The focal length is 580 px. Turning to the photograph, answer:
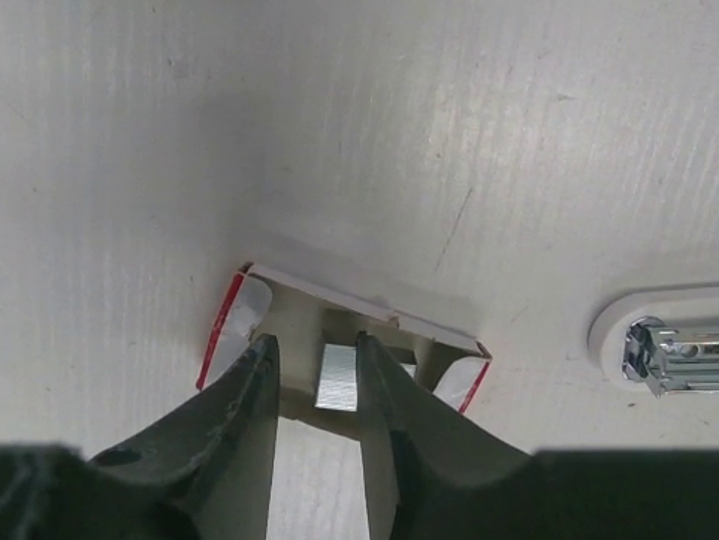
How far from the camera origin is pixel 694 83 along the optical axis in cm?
14.3

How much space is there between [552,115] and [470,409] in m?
0.085

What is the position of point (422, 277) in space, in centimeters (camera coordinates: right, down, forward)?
(1.7, 0.2, 15.7)

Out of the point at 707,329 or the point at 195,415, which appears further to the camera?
the point at 707,329

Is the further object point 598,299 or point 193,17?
point 598,299

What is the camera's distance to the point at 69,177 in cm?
14.3

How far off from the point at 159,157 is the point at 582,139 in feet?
0.344

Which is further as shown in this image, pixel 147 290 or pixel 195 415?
pixel 147 290

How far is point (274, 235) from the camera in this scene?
0.151 meters

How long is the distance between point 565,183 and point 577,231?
13 millimetres

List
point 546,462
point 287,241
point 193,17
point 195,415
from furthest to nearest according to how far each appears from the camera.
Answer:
point 287,241, point 193,17, point 195,415, point 546,462

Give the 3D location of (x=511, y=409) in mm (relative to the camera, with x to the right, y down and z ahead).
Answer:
(45, 41, 174)

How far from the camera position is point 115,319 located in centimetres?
15.7

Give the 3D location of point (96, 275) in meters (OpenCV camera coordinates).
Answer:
(-0.071, 0.002, 0.153)

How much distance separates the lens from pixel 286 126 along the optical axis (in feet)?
0.464

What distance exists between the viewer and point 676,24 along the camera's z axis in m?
0.138

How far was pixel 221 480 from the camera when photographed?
2.58 inches

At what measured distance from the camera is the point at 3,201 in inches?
5.68

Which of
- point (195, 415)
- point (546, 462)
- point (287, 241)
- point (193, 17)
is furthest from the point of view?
point (287, 241)

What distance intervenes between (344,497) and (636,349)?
96 millimetres

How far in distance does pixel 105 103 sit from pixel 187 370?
0.075 meters

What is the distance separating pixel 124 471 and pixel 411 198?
0.103 meters

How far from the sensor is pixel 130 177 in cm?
14.4
